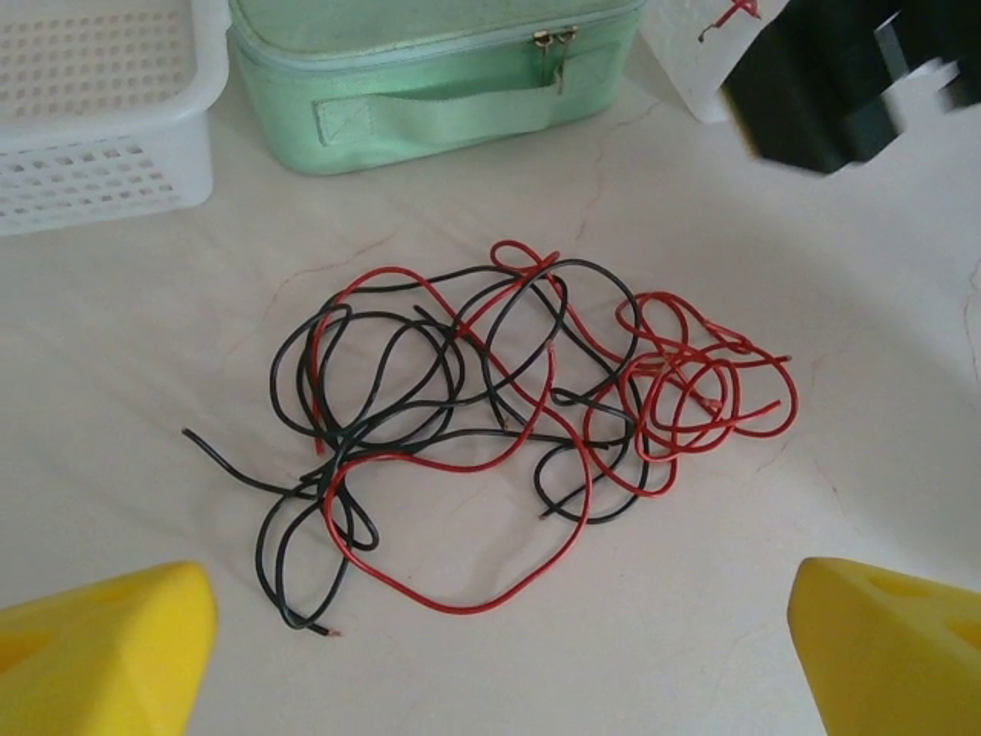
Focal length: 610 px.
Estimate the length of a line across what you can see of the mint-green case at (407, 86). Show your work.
Physical span ≈ 23.6 cm
Edges: (247, 86), (616, 86)
Apparent span = 616 - 247 = 369 px
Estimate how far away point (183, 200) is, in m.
0.353
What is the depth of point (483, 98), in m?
0.349
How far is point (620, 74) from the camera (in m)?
0.403
